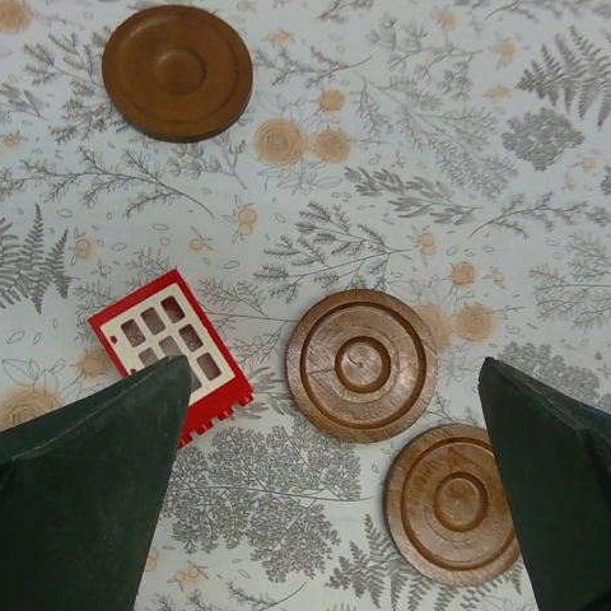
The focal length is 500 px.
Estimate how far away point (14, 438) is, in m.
0.09
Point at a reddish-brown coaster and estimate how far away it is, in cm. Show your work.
Pixel: (449, 525)
Endpoints: (426, 433), (466, 584)
Apparent size = √((466 − 426)² + (584 − 433)²) = 156 px
Physical size ≈ 10.8 cm
Depth = focal length × physical size ÷ apparent size = 500 × 10.8 ÷ 156 = 34.6 cm
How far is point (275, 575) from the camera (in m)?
0.33
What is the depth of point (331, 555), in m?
0.34
